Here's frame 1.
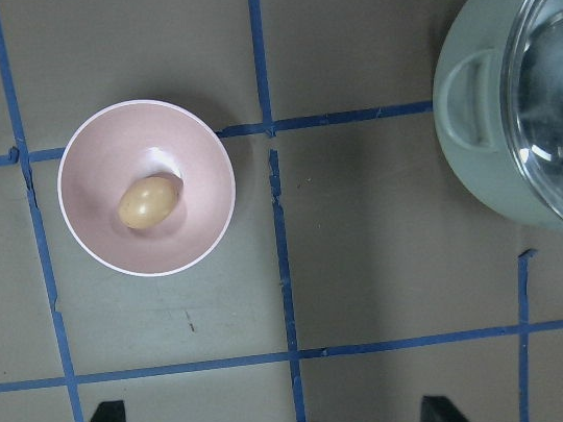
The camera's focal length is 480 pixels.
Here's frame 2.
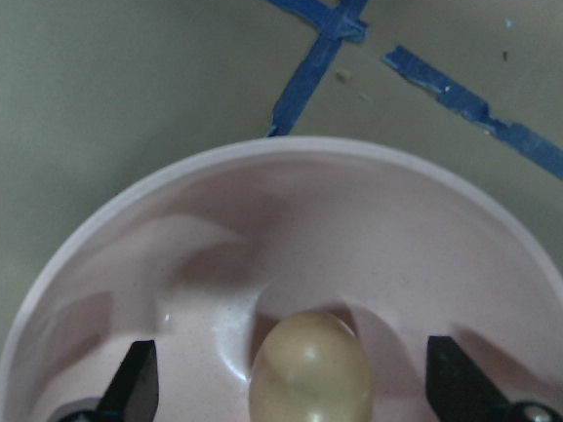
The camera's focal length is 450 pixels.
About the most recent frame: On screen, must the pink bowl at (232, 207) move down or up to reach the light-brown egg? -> down
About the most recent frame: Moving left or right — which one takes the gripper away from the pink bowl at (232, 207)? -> right
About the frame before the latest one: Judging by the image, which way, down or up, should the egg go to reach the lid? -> up
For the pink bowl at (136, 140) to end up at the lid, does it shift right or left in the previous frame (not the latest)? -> right
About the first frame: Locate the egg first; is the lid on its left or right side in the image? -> right
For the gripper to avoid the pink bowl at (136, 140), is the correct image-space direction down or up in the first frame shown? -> down
